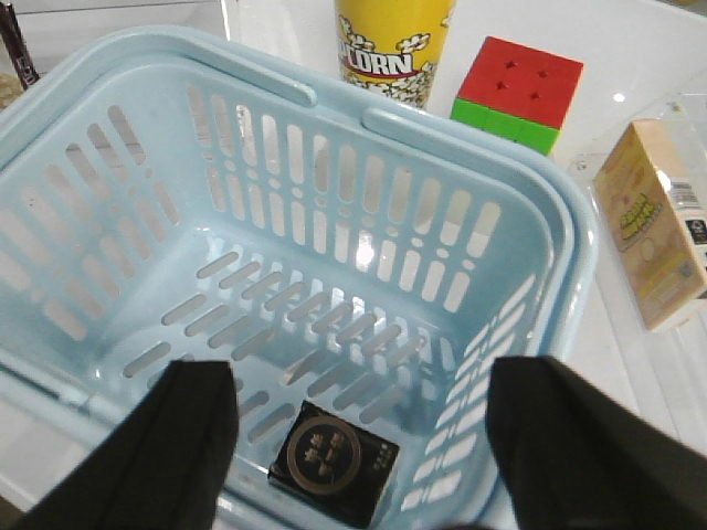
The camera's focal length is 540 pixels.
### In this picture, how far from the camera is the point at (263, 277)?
45.8 cm.

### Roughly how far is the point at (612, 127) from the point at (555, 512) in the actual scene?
55.5 cm.

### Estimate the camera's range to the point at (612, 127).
55.4 cm.

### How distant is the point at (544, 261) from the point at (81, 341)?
31.9 cm.

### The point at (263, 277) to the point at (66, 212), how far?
16.2 cm.

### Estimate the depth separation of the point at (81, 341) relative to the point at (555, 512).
31.5 cm.

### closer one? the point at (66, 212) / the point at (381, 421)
The point at (66, 212).

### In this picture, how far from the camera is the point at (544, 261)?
28.1 cm.

